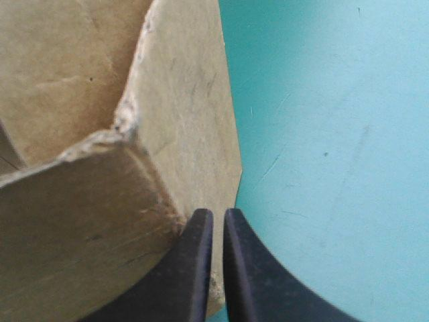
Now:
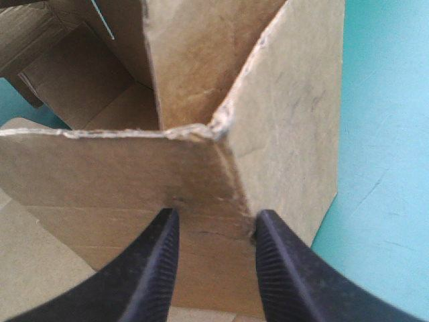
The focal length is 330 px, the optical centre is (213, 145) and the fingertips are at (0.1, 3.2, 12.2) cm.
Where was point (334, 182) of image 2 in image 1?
[238, 160]
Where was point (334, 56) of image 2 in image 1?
[217, 38]
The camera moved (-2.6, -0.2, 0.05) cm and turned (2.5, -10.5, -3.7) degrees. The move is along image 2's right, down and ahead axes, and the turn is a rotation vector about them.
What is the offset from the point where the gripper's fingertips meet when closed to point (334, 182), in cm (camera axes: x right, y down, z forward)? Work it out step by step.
Match in image 1: (238, 160)
Lens distortion: small
With the camera's turn undone = (238, 160) rotated by (-2.5, 10.5, 3.7) degrees = (299, 179)
Disparity in x = 299 − 334 = -35 px
Pixels from centre = 299 − 213 = 86 px
Depth = (focal length × move right − pixels from centre × move ahead) / disparity = (330 × (-2.6) − 86 × 0.05) / (-35) = (-858 − 4.3) / (-35) = -862.3 / (-35) = 24.6 cm
Right of the camera = (x − centre x) × depth / focal length = (334 − 213) × 24.6 / 330 = 9.0 cm
Down from the camera = (y − centre y) × depth / focal length = (182 − 145) × 24.6 / 330 = 2.8 cm
Offset = (right, down, depth) − fingertips = (9.0, 2.8, 24.6) − (0.1, 3.2, 12.2) = (8.9, -0.4, 12.4) cm
If I closed now, would that point be between the fingertips? no
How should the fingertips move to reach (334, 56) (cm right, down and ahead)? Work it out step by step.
Match in image 1: (217, 38)
Lens distortion: small
With the camera's turn undone = (217, 38) rotated by (-2.5, 10.5, 3.7) degrees = (284, 54)
Disparity in x = 284 − 334 = -50 px
Pixels from centre = 284 − 213 = 71 px
Depth = (focal length × move right − pixels from centre × move ahead) / disparity = (330 × (-2.6) − 71 × 0.05) / (-50) = (-858 − 3.55) / (-50) = -861.55 / (-50) = 17.2 cm
Right of the camera = (x − centre x) × depth / focal length = (334 − 213) × 17.2 / 330 = 6.3 cm
Down from the camera = (y − centre y) × depth / focal length = (56 − 145) × 17.2 / 330 = -4.6 cm
Offset = (right, down, depth) − fingertips = (6.3, -4.6, 17.2) − (0.1, 3.2, 12.2) = (6.2, -7.8, 5.0) cm
If I closed now, would that point be between the fingertips? no
